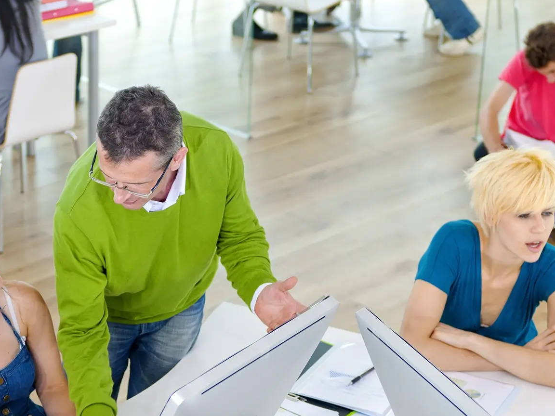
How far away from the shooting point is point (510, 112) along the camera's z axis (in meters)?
5.27

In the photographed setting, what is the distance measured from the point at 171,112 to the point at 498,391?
3.49 feet

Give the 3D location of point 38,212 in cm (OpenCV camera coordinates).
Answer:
(-110, 2, 487)

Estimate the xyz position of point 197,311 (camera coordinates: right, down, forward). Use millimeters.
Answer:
(-217, 280, 2888)

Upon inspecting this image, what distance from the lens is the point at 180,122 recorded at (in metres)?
2.22

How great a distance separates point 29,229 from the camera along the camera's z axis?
4704mm

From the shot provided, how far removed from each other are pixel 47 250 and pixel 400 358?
2905mm

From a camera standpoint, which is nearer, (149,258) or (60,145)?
(149,258)

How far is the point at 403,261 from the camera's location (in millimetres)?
4619

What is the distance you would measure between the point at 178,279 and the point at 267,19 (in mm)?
5022

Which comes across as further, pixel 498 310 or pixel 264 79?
pixel 264 79

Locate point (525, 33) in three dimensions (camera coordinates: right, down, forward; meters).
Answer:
(1.32, -0.93, 5.83)

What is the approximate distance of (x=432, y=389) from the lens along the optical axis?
6.07 feet

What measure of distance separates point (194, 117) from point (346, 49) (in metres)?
4.76

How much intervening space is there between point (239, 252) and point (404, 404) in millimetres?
725

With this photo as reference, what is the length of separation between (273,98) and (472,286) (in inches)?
146

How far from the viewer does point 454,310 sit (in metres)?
2.83

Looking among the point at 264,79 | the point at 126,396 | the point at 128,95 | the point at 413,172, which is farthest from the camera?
the point at 264,79

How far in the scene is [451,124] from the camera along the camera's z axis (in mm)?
6105

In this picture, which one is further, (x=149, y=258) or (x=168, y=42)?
(x=168, y=42)

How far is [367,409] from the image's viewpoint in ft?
8.19

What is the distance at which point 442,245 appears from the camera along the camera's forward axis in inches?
109

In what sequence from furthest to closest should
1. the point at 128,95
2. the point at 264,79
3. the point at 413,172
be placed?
1. the point at 264,79
2. the point at 413,172
3. the point at 128,95
